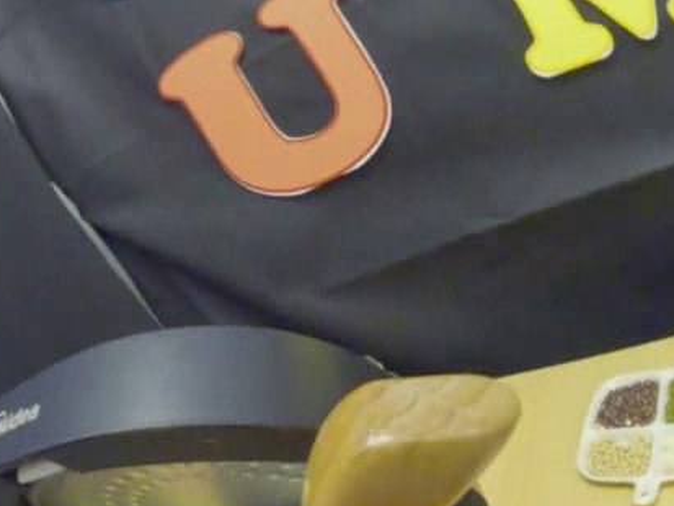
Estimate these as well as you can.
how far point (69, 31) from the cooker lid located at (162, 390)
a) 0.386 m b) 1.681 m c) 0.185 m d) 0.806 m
d)
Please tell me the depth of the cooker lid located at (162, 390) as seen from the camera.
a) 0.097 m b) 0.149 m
b)
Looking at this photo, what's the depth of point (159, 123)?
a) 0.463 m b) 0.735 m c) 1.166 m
b)
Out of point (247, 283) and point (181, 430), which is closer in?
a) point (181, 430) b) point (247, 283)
a)
